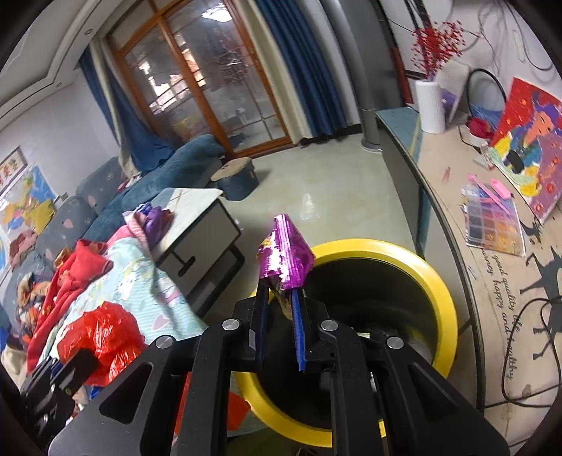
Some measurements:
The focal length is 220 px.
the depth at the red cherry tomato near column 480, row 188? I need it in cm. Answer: Not found.
Give me the depth of the yellow bin near column 436, row 280. I need it in cm. Answer: 19.8 cm.
i need the depth for the purple snack wrapper
I need it in cm. Answer: 11.1 cm.
The surface at column 267, row 285 is how far from the camera? I need it in cm. Answer: 11.2 cm.
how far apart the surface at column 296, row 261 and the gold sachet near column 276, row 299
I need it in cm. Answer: Can't see any gold sachet.
